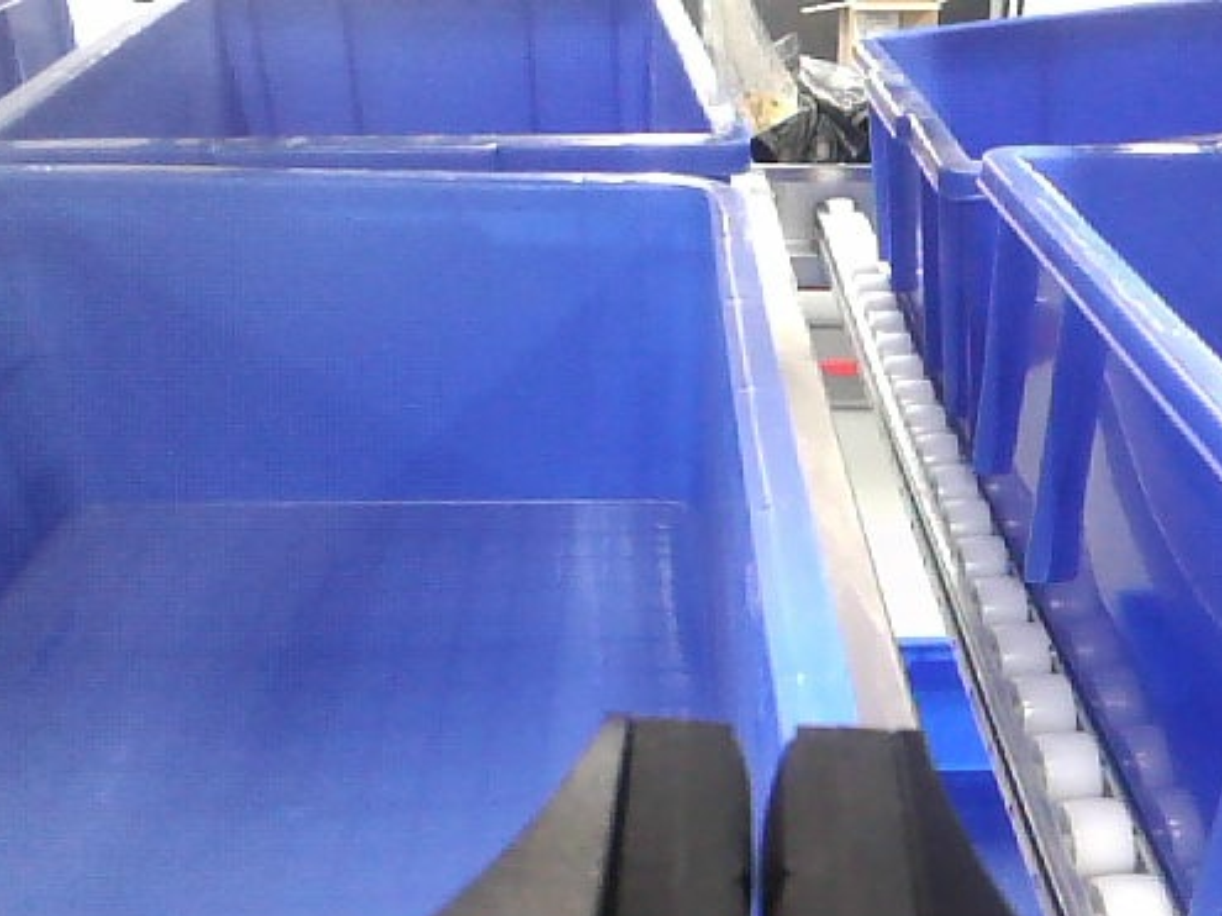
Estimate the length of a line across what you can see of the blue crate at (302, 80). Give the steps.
Actual size ≈ 36.5 cm
Edges: (49, 75), (720, 89)
Size in pixels = √((720 − 49)² + (89 − 75)²) = 671 px
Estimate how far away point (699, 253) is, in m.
0.534
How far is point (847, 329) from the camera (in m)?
0.932
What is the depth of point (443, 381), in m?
0.563
